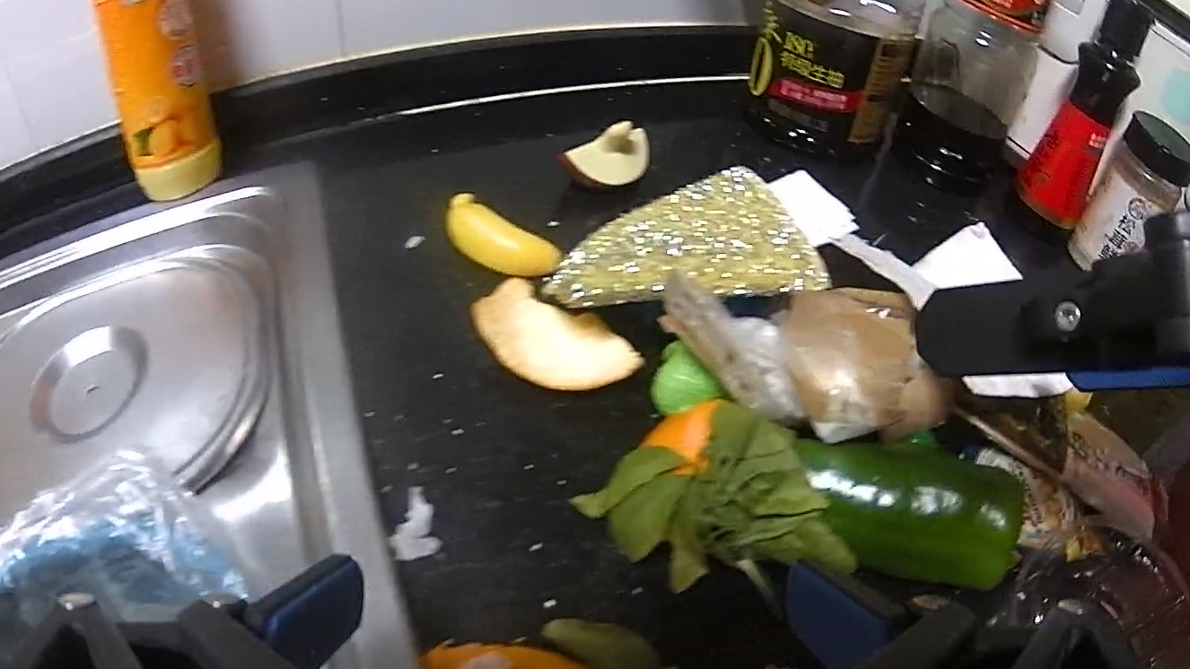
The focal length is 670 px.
Input: Which lies at a shorter distance from the camera: the green pepper or the orange detergent bottle?
Output: The green pepper, I think.
Input: Which lies at a shorter distance from the camera: the lined blue bin or the apple slice?
Output: The lined blue bin, I think.
Input: How about the apple slice, does it exceed 15 mm across?
Output: Yes
